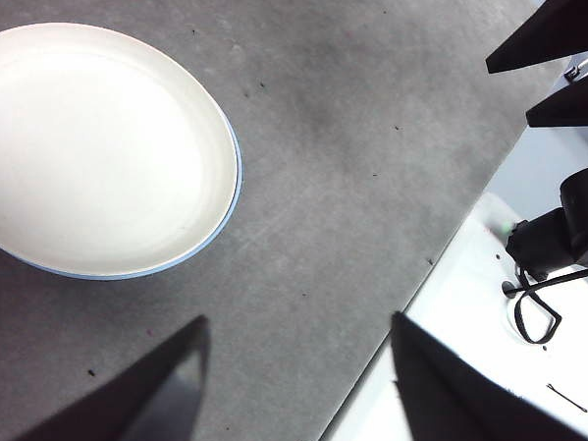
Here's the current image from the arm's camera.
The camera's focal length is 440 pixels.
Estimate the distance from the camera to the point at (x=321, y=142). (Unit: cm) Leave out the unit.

45.7

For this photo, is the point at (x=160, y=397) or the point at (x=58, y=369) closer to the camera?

point at (x=160, y=397)

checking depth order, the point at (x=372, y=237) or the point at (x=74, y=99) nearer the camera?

point at (x=74, y=99)

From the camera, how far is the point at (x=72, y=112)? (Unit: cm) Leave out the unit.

31.0

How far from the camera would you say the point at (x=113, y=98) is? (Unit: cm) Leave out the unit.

32.2

